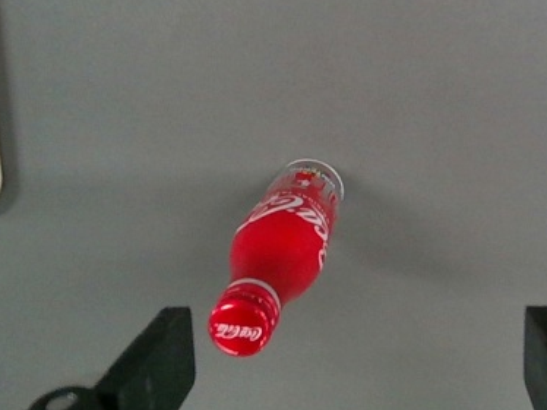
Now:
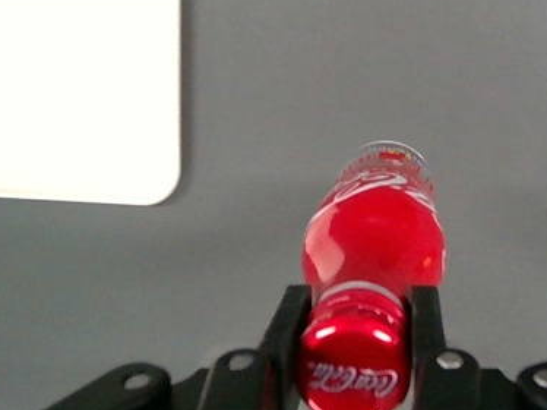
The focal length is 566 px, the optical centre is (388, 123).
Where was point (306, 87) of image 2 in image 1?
[143, 72]
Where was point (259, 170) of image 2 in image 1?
[96, 173]
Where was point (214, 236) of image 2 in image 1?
[50, 251]
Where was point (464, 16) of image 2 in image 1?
out of view
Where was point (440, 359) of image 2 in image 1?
on the gripper
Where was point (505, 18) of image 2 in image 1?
out of view
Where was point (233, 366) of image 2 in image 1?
on the gripper
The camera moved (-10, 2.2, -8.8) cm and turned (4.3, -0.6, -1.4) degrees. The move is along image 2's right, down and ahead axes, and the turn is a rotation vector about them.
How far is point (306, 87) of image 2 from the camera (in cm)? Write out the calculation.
In image 1: (143, 72)
Lens distortion: small
Corrected for the turn = (143, 72) rotated by (-4.3, 0.6, 1.4) degrees = (152, 109)
Disparity in x = 152 − 306 = -154 px
Pixels from centre = 152 − 388 = -236 px
Depth = (focal length × move right − pixels from centre × move ahead) / disparity = (566 × (-10) − (-236) × (-8.8)) / (-154) = (-5660 − 2076.8) / (-154) = -7736.8 / (-154) = 50.2 cm
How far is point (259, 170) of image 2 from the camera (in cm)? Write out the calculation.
In image 1: (96, 173)
Lens distortion: small
Corrected for the turn = (96, 173) rotated by (-4.3, 0.6, 1.4) degrees = (99, 209)
Disparity in x = 99 − 259 = -160 px
Pixels from centre = 99 − 388 = -289 px
Depth = (focal length × move right − pixels from centre × move ahead) / disparity = (566 × (-10) − (-289) × (-8.8)) / (-160) = (-5660 − 2543.2) / (-160) = -8203.2 / (-160) = 51.3 cm
